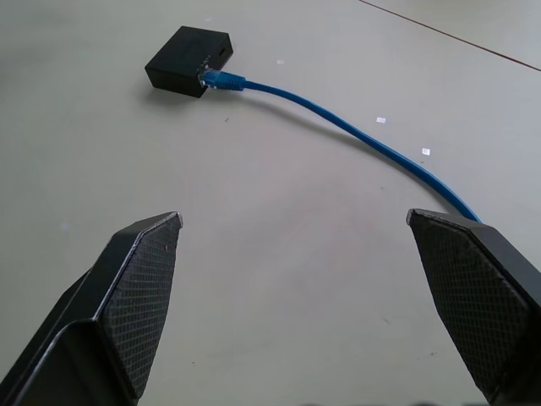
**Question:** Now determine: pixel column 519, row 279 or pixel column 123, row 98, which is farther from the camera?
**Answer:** Pixel column 123, row 98 sits farther back.

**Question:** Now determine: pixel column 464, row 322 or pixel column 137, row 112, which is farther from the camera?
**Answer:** Pixel column 137, row 112 sits farther back.

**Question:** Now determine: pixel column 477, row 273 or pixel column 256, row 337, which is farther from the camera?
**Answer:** Pixel column 256, row 337 sits farther back.

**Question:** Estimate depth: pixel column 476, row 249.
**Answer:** Estimated at 7.0 centimetres.

